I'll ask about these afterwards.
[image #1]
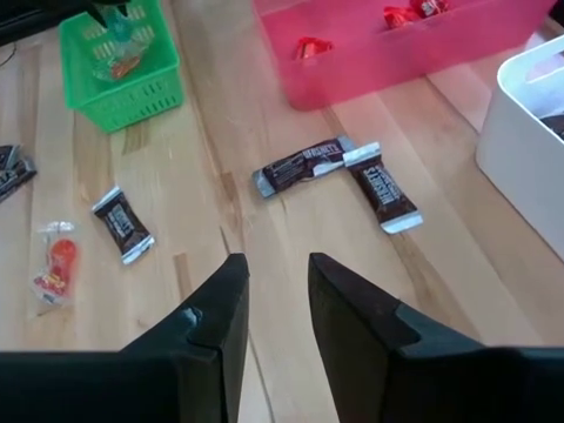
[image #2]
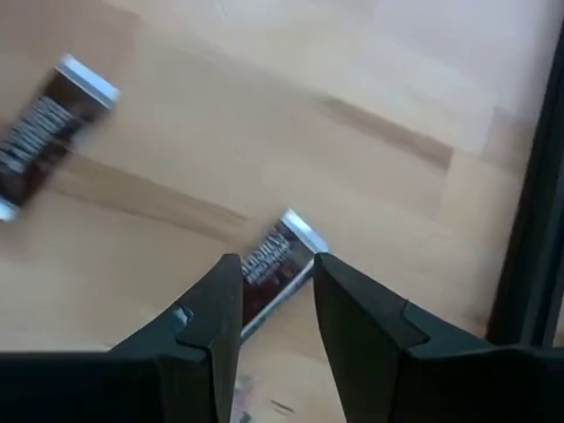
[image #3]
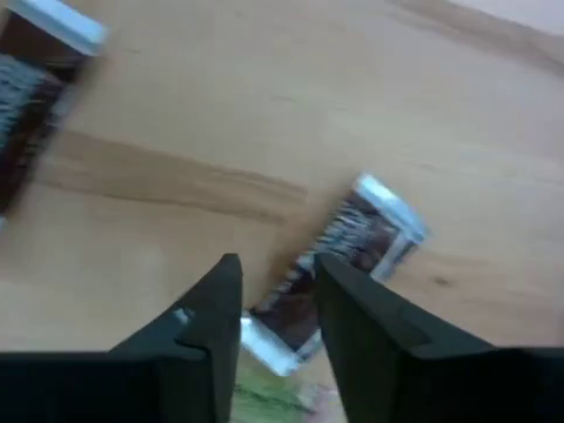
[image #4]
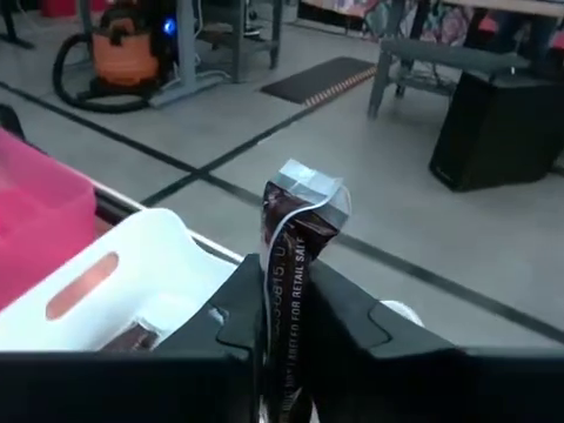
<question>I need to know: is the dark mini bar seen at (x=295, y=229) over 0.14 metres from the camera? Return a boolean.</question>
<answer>False</answer>
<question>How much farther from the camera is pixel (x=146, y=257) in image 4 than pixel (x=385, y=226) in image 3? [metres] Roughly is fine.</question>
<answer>0.12 metres.</answer>
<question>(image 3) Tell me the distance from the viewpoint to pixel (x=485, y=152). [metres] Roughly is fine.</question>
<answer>0.15 metres.</answer>
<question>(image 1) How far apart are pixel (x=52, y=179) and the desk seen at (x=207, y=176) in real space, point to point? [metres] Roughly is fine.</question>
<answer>0.17 metres.</answer>
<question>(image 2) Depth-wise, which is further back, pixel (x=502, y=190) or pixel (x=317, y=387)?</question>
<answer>Pixel (x=502, y=190).</answer>
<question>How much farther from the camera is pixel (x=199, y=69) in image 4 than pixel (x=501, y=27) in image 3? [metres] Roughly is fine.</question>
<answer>2.89 metres.</answer>
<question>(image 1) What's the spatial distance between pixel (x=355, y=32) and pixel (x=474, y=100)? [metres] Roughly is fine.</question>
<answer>0.14 metres.</answer>
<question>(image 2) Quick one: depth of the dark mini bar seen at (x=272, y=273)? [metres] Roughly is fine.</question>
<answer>0.19 metres.</answer>
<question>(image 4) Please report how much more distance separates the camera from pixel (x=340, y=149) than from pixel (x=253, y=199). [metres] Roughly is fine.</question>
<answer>0.52 metres.</answer>
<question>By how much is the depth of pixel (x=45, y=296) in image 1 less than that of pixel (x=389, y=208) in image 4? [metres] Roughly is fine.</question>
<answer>1.64 metres.</answer>
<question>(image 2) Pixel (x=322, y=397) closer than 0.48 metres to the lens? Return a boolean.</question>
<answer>True</answer>
